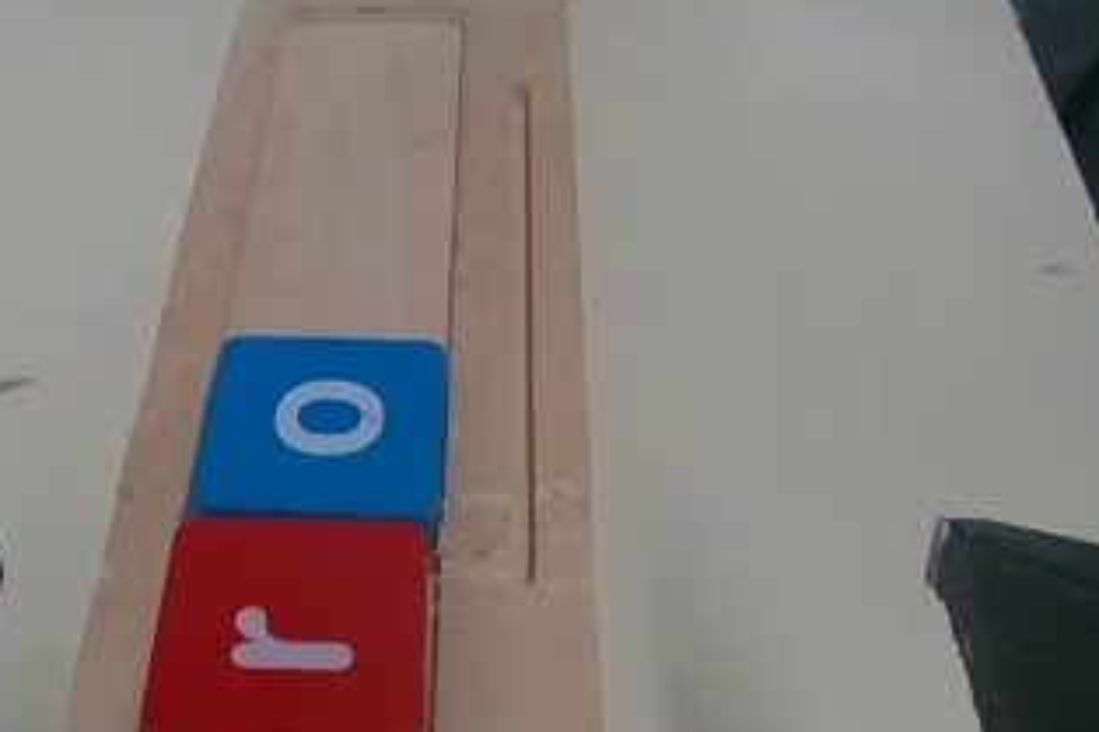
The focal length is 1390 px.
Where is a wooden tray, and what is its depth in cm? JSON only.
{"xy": [383, 190], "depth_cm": 20.9}
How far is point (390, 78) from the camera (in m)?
0.228
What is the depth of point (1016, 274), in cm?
20.2
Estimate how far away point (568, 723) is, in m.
0.150
